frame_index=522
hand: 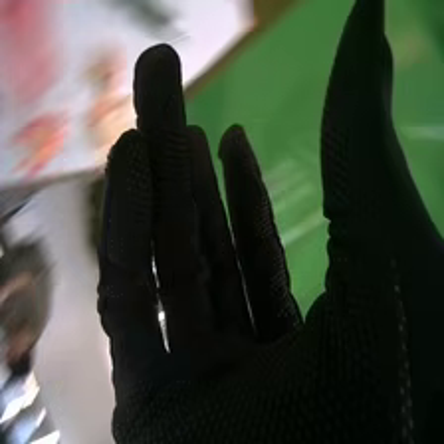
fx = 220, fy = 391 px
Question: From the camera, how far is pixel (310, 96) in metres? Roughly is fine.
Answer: 0.5 metres

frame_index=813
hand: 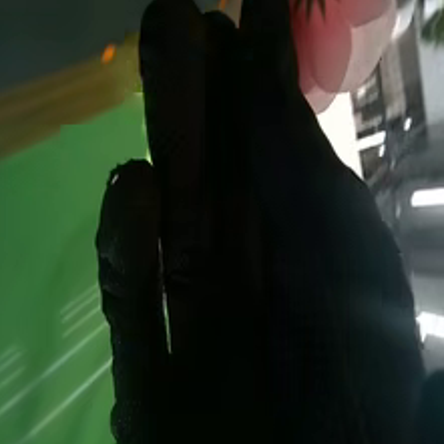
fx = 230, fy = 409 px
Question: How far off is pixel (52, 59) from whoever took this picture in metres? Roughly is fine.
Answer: 0.2 metres

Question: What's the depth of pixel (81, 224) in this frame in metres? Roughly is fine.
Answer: 0.4 metres

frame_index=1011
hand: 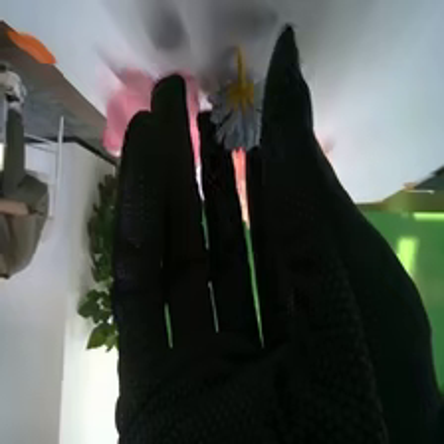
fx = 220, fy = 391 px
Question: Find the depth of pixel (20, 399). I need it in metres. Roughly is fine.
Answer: 2.4 metres

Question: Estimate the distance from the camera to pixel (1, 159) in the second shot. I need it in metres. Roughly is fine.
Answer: 0.3 metres

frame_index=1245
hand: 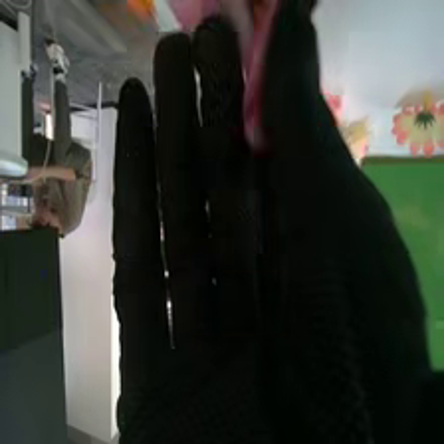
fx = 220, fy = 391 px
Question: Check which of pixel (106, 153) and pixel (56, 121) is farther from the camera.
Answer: Pixel (106, 153)

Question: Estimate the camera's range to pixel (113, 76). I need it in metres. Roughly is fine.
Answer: 2.3 metres

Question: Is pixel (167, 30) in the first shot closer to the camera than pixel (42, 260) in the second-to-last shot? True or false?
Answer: True

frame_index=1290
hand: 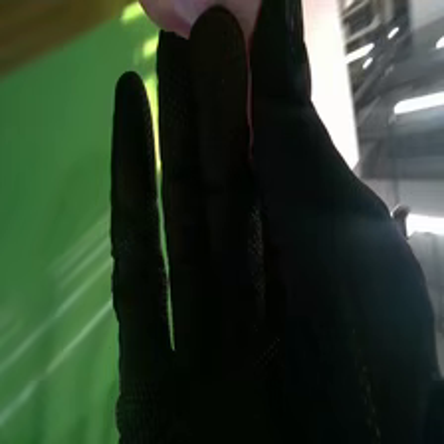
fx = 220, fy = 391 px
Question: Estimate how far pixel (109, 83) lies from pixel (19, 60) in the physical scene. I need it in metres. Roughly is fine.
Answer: 0.1 metres

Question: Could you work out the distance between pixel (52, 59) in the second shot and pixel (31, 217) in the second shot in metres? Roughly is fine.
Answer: 0.2 metres

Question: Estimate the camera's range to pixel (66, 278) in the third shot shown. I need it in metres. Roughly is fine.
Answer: 2.4 metres

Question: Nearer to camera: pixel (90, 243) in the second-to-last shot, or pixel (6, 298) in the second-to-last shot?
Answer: Pixel (6, 298) in the second-to-last shot

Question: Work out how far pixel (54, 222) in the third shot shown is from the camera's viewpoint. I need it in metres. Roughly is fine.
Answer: 2.5 metres

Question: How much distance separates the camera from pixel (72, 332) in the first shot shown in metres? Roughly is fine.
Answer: 2.6 metres

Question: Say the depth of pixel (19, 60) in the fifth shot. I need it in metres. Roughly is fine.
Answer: 0.3 metres

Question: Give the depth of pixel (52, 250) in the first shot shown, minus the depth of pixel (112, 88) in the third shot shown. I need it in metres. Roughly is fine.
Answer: 2.4 metres

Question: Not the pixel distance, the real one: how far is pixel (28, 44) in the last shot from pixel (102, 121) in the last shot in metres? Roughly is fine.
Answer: 0.1 metres

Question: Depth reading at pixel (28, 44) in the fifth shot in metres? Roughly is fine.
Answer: 0.3 metres

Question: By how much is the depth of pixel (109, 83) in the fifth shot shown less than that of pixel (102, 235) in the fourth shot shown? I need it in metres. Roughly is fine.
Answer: 2.3 metres

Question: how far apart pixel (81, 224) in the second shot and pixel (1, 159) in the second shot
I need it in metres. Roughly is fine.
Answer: 0.1 metres

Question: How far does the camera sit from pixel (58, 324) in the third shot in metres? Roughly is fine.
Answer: 2.4 metres

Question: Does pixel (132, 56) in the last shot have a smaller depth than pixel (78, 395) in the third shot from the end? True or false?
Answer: True

